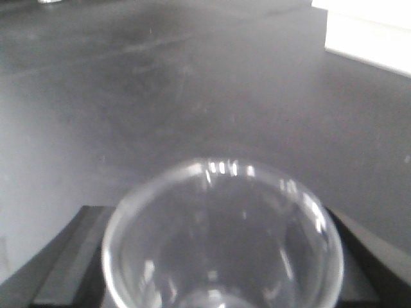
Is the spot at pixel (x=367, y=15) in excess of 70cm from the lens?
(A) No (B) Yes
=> A
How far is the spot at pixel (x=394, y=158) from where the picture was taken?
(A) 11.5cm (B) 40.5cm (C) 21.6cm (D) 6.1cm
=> C
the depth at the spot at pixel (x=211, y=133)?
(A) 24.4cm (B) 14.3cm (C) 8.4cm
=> A
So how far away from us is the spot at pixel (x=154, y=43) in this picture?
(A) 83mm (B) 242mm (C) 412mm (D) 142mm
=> C
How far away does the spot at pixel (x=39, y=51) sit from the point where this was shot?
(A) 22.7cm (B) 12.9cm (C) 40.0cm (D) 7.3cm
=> C
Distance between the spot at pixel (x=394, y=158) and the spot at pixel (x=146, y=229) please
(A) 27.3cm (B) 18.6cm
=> B
